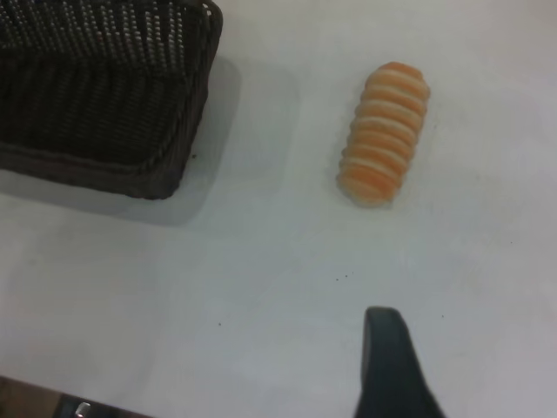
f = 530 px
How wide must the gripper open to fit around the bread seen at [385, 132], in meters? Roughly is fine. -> 0.06 m
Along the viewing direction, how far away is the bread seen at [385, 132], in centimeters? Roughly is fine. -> 48 cm
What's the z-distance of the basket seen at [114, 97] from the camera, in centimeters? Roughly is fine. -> 57 cm
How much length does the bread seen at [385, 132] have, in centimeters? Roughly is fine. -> 15 cm
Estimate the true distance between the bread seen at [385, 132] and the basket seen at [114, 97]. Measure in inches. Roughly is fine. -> 11 in
